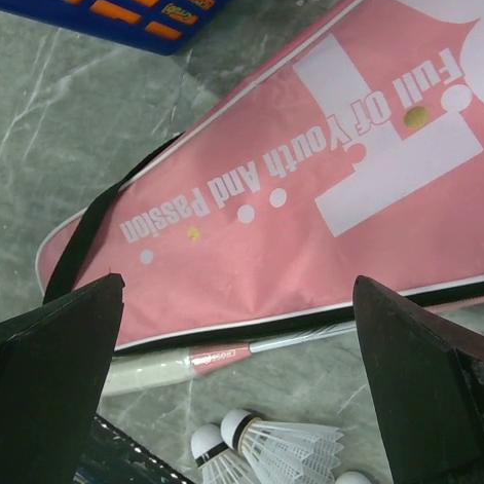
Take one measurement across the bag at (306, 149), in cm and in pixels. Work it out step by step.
Actual size ≈ 16.0 cm
Opposite edges: (290, 44), (334, 320)
Apparent size = sqrt((334 - 290)^2 + (320 - 44)^2) = 279 px
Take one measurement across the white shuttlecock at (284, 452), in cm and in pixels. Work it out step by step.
Actual size ≈ 7.9 cm
Opposite edges: (225, 441), (339, 463)
Apparent size = sqrt((339 - 225)^2 + (463 - 441)^2) = 116 px
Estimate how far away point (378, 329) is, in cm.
12.0
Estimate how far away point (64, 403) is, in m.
0.10
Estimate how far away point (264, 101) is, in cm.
24.1
